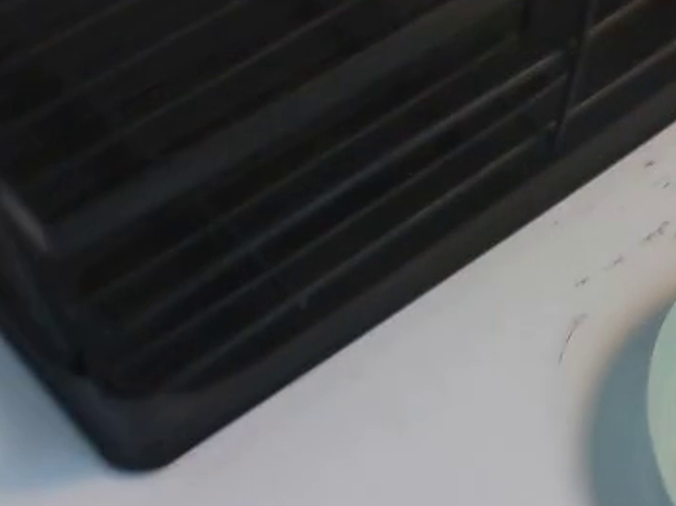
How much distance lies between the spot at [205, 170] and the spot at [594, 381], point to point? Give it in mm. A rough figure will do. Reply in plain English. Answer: Around 160mm, point to point.
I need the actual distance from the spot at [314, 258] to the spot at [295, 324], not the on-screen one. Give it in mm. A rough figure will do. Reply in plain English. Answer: It comes to 31mm.
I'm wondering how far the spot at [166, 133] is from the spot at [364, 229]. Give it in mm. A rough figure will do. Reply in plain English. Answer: 105mm or so.
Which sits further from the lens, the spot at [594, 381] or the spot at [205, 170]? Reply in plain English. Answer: The spot at [594, 381], it's more distant.
